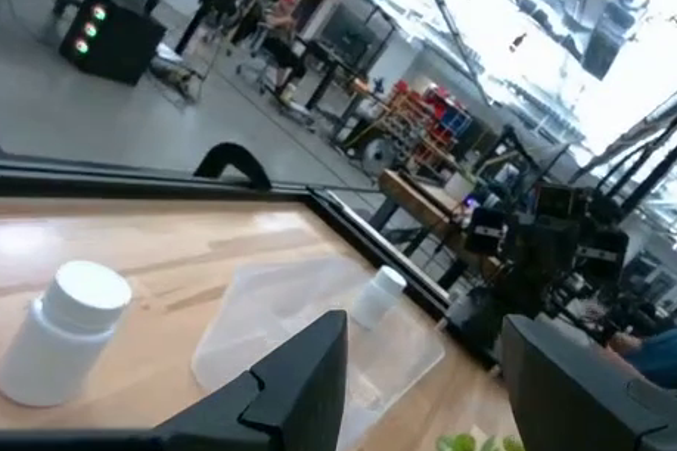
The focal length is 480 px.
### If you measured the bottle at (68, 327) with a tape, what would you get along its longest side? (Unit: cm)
That's around 7.9 centimeters.

